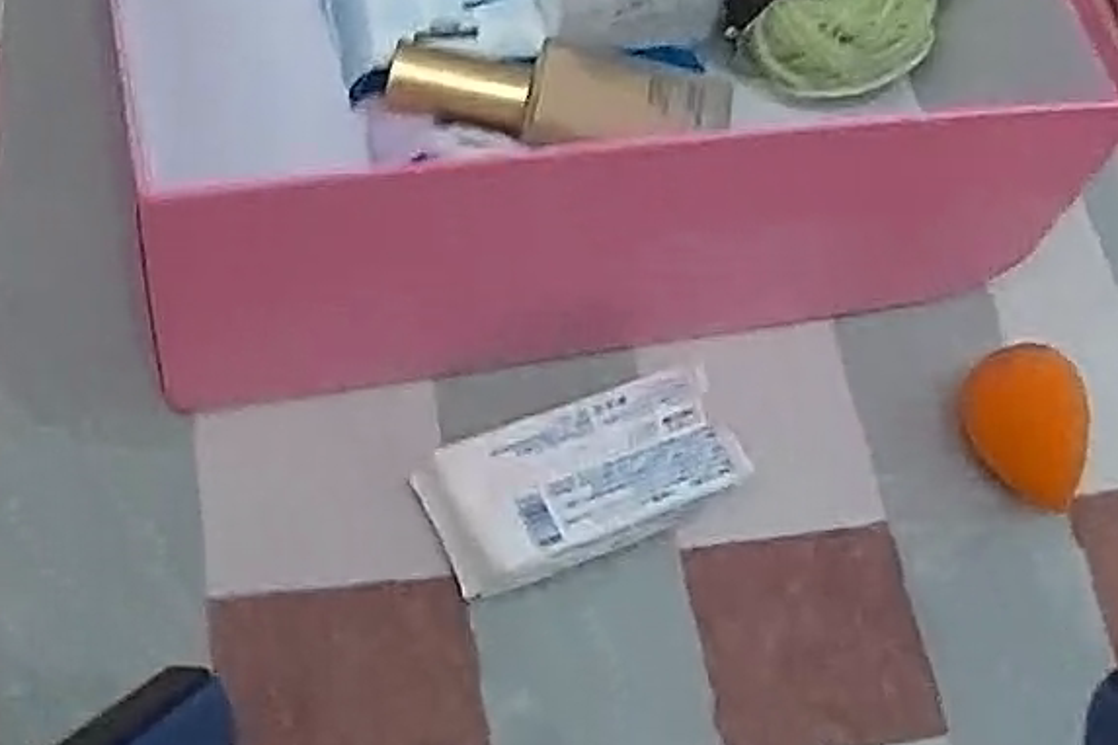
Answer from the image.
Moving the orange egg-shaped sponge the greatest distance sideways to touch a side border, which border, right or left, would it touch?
left
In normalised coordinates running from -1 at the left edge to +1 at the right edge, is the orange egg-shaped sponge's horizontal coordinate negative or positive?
positive
